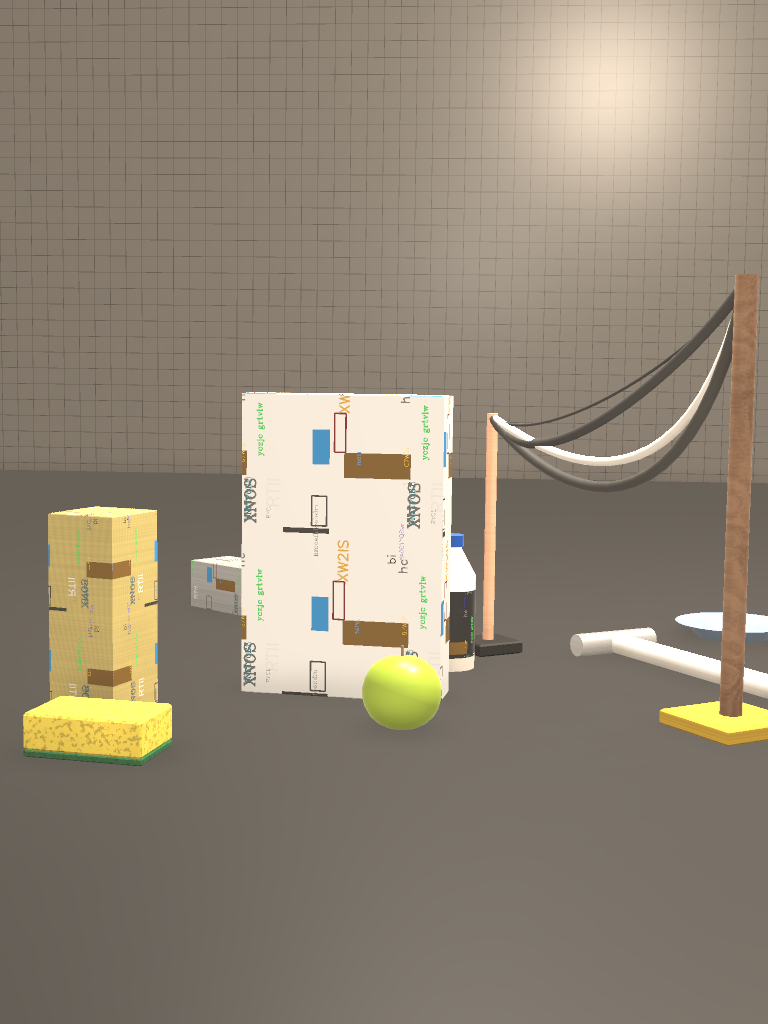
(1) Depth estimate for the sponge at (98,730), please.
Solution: Maybe 1.22 metres.
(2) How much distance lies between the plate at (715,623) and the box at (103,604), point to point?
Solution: About 0.93 metres apart.
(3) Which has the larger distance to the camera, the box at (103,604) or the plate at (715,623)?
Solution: The plate.
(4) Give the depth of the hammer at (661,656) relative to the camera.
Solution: Somewhere near 1.63 metres.
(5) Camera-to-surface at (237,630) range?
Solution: Looks like 1.85 metres.
